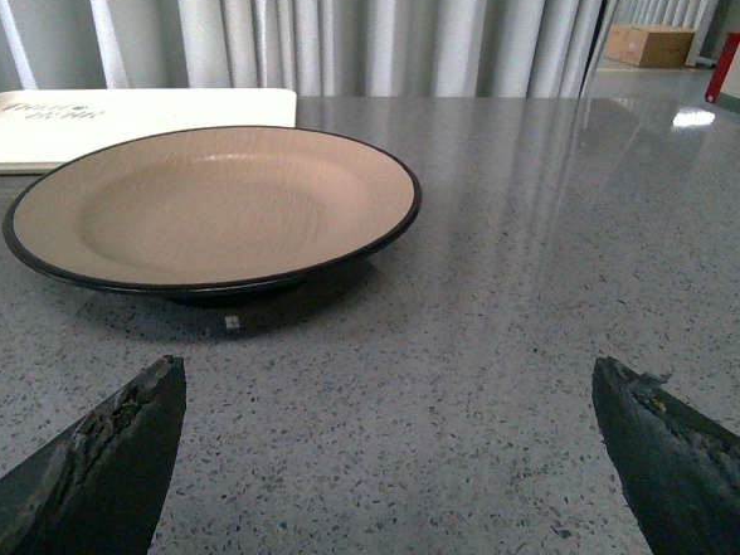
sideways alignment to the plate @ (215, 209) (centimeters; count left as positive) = 8.8
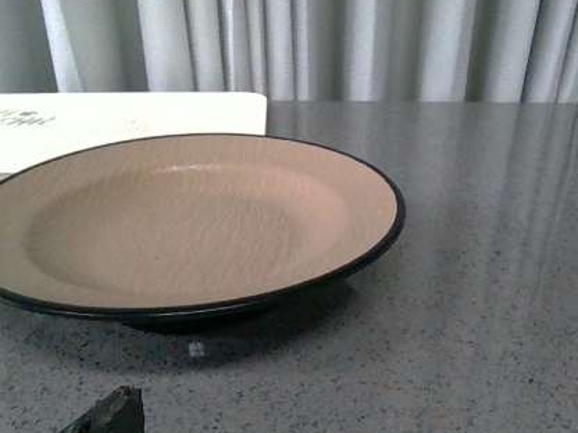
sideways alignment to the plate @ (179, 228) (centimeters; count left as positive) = 8.6
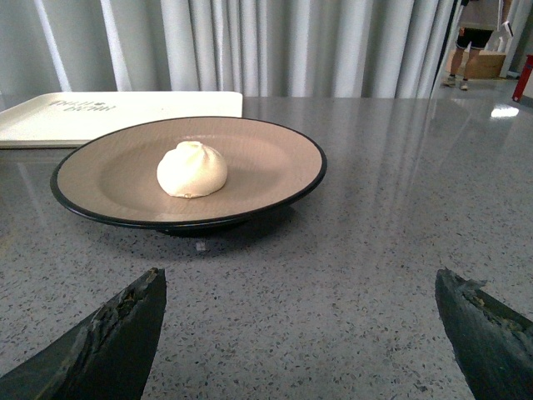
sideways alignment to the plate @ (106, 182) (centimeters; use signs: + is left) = 14.1
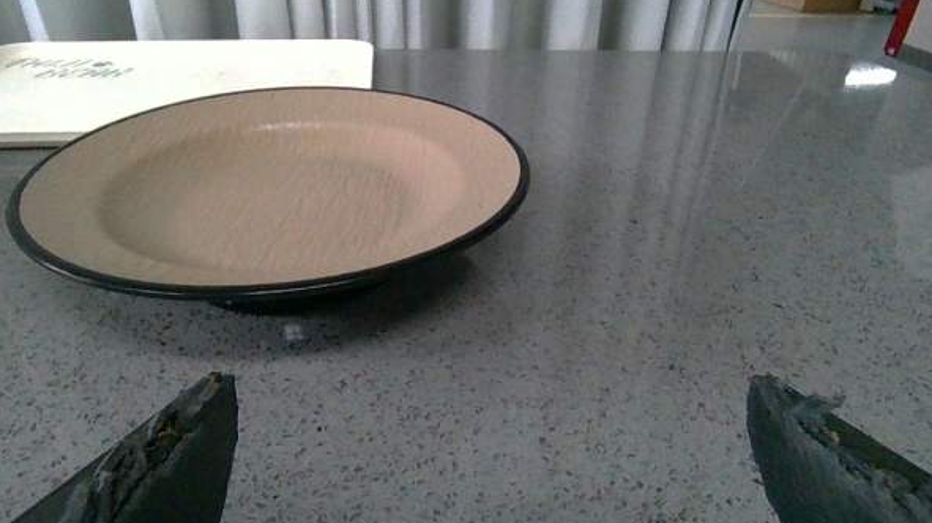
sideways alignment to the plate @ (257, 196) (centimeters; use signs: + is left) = 9.5
